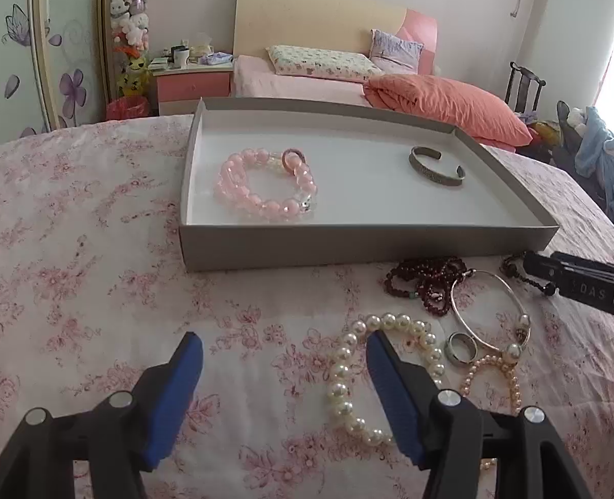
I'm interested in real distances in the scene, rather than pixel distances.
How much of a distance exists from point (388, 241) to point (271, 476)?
14.3cm

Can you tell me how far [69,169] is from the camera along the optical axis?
230 millimetres

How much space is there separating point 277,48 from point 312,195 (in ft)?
6.091

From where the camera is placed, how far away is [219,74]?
5.155 feet

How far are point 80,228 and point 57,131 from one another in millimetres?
231

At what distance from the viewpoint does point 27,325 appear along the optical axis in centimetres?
12.1

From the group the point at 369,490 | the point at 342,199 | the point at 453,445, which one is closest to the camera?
the point at 453,445

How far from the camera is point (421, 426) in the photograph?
68 mm

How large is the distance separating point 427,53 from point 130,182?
2.505 meters

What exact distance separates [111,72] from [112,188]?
2067mm

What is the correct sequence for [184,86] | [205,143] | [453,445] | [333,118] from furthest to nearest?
1. [184,86]
2. [333,118]
3. [205,143]
4. [453,445]

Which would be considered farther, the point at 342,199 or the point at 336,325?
the point at 342,199

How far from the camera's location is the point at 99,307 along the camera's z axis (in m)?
0.143

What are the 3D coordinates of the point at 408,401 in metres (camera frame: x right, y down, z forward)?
(0.029, 0.042, 0.077)

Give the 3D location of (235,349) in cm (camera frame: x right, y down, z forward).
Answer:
(-3.5, 4.9, 14.5)

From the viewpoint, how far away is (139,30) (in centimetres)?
133.7

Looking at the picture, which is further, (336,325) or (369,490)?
(336,325)

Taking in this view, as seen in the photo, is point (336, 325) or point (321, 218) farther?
point (321, 218)

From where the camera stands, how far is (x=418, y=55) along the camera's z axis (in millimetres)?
1898

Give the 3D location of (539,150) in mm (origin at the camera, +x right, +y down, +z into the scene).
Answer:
(1746, -748, 1784)

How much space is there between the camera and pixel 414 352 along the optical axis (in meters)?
0.161

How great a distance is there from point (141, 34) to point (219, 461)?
2.108 m

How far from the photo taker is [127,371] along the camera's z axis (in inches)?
4.86
